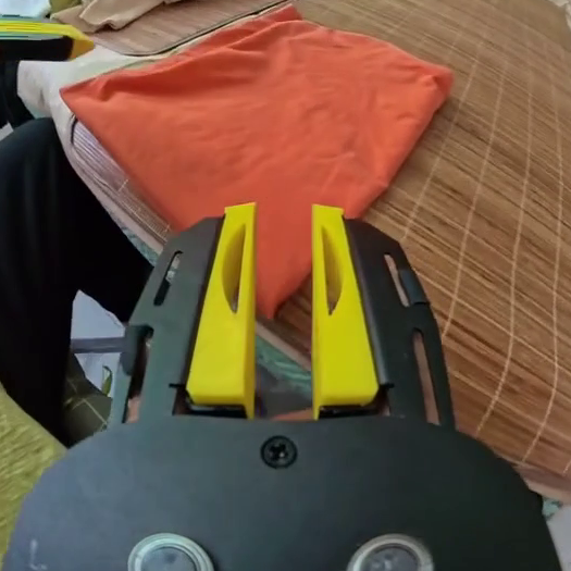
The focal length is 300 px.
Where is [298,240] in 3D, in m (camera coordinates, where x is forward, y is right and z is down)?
(0.219, 0.010, -0.032)

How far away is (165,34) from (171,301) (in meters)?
0.500

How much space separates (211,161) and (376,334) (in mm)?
216

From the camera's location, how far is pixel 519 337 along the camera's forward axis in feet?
0.707

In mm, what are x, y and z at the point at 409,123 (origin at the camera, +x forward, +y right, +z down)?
(297, 146, -181)

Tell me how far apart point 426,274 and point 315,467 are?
21.3cm

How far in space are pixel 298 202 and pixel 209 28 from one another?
14.74 inches

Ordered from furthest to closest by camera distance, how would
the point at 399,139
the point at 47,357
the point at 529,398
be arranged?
the point at 399,139
the point at 47,357
the point at 529,398

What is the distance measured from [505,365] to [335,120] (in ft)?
0.937

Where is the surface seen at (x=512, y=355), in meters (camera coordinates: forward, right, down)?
(0.208, 0.183, 0.066)

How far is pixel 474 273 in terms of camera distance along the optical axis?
0.790 feet

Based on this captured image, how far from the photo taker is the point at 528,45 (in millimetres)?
443

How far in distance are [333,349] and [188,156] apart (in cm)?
22.4

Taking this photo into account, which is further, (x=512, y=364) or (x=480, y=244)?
(x=480, y=244)

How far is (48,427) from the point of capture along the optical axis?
0.210 metres

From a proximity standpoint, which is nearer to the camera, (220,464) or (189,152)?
(220,464)

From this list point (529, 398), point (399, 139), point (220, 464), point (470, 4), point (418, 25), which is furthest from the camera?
point (470, 4)

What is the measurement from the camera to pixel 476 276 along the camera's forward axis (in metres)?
0.239

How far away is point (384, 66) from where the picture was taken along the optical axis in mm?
320

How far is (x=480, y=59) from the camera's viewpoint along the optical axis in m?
0.385

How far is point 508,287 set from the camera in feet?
0.789

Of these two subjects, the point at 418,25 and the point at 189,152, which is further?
the point at 418,25

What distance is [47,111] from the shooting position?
287 mm
